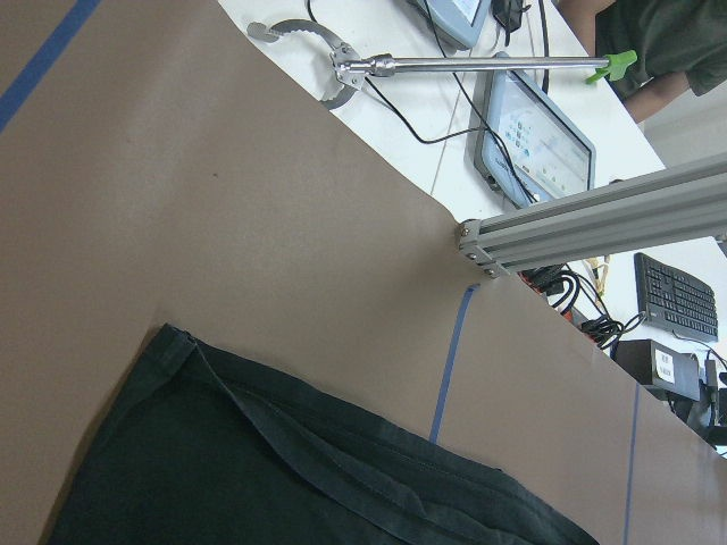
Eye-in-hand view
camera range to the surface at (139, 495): 0.310m
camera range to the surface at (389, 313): 0.466m
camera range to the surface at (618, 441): 0.709m
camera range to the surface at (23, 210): 0.294m
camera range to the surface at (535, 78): 0.904m
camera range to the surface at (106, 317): 0.314m
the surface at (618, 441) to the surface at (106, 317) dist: 0.664m
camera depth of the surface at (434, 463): 0.471m
